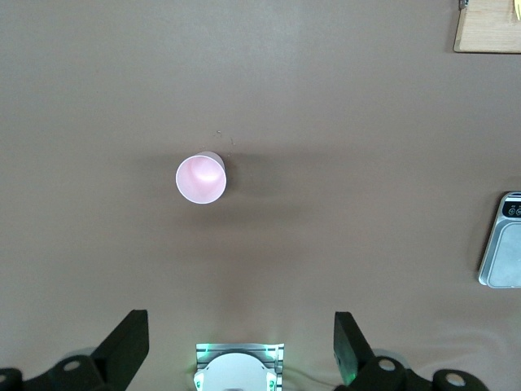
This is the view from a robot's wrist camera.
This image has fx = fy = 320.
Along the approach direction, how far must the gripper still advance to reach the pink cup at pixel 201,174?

39.1cm more.

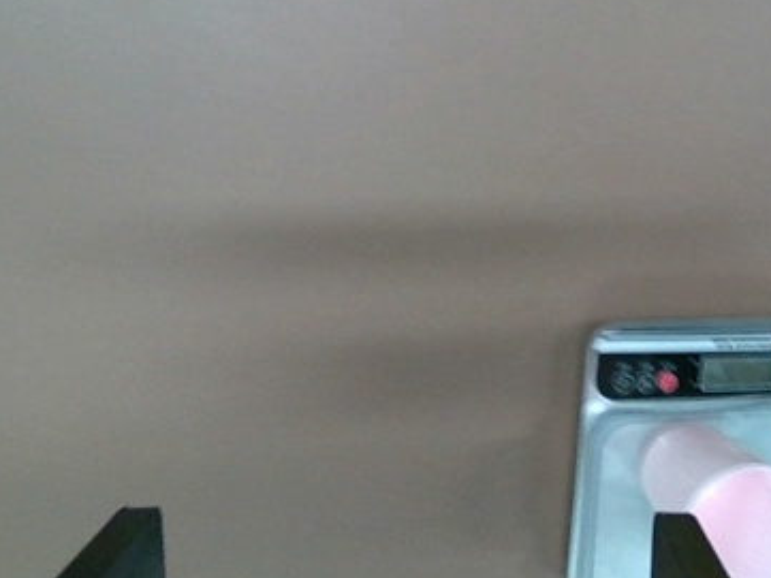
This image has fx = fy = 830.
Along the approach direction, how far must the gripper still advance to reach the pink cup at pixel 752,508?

26.4cm more.

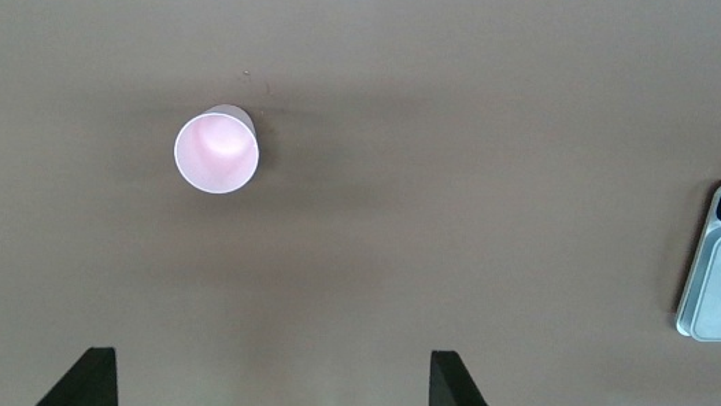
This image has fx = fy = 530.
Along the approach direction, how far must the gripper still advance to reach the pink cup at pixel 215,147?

39.4cm more.

